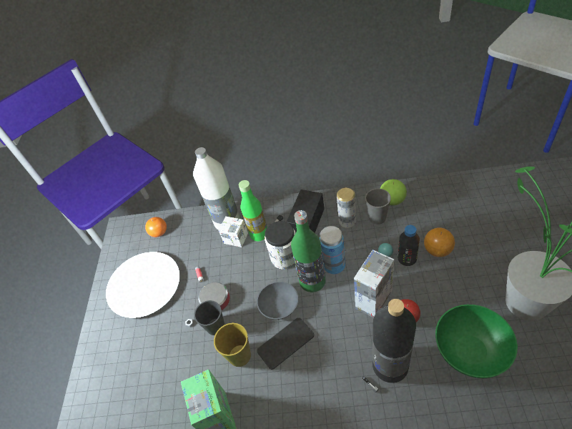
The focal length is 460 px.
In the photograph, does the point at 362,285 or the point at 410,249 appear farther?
the point at 410,249

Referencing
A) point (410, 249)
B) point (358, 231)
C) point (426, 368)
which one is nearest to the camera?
point (426, 368)

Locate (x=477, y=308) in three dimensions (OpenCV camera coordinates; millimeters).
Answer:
(474, 232, 1140)

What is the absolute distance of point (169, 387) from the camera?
3.890 feet

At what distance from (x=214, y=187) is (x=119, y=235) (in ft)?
1.411

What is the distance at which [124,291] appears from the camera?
1.387 metres

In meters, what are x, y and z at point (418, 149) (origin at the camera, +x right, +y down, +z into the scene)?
(0.715, -0.353, 2.487)

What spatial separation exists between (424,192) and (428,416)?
26.88 inches

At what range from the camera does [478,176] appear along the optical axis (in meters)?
1.481

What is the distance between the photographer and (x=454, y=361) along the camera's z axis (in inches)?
43.86

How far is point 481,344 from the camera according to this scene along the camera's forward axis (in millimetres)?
1138

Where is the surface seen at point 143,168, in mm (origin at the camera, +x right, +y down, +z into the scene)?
(-620, -200, 2005)

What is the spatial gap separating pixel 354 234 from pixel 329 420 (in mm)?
544

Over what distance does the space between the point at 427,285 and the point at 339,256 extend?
0.257m

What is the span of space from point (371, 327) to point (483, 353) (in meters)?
0.275

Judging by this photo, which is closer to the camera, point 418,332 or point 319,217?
point 418,332

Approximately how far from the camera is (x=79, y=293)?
220.1 centimetres

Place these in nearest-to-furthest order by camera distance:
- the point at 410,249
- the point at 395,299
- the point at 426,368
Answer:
the point at 395,299
the point at 426,368
the point at 410,249

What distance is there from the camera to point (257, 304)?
126.2 centimetres

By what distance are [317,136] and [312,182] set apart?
0.357m

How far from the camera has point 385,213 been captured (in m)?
1.378

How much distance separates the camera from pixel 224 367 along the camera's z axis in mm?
1197
